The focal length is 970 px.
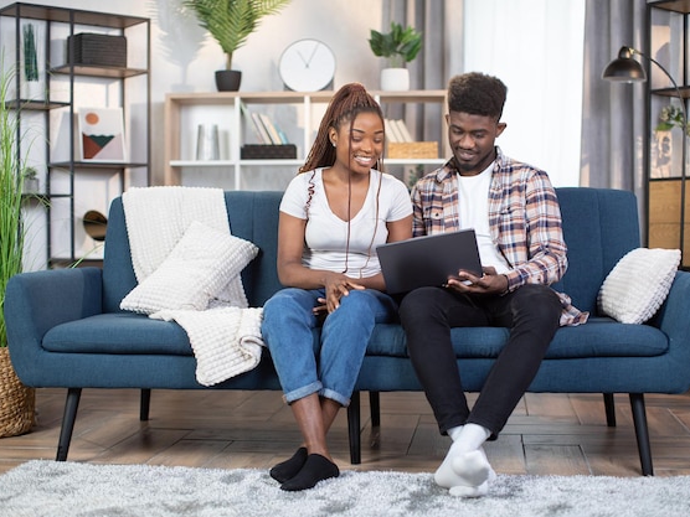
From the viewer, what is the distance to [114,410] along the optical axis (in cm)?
346

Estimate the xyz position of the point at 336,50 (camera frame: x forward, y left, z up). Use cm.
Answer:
(530, 4, 114)

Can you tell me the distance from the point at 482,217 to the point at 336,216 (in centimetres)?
41

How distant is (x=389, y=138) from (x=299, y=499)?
10.0 ft

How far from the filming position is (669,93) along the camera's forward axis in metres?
4.21

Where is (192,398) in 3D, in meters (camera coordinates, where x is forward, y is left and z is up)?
(3.76, 0.59, -0.54)

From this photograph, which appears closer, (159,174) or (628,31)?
(628,31)

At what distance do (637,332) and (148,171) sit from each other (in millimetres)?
3409

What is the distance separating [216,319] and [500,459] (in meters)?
0.87

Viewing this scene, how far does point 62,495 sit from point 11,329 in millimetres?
588

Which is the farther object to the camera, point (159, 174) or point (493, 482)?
point (159, 174)

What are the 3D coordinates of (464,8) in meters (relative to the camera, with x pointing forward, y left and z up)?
(5.02, -0.62, 1.31)

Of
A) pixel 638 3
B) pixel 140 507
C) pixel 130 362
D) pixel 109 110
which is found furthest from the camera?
pixel 109 110

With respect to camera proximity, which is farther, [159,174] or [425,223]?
[159,174]

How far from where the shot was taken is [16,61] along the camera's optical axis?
16.5 feet

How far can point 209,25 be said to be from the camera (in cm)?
495

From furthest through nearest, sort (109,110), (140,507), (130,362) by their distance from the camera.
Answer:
(109,110) > (130,362) > (140,507)

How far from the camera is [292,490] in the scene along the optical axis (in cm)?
223

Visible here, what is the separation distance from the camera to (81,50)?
5.00m

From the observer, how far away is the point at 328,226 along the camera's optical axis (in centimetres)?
272

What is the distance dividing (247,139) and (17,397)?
8.36 ft

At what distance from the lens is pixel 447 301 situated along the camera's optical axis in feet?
8.14

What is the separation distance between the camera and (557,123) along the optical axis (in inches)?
187
